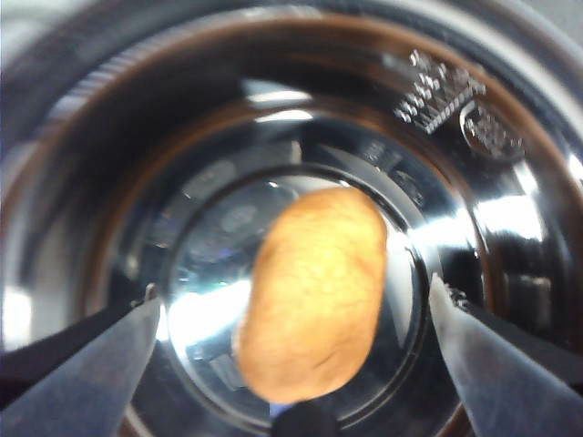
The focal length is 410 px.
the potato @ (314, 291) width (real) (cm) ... 4.8
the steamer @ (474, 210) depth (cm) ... 17.8
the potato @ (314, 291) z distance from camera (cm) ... 14.1
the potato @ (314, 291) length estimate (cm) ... 8.2
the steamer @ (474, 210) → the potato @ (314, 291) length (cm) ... 8.5
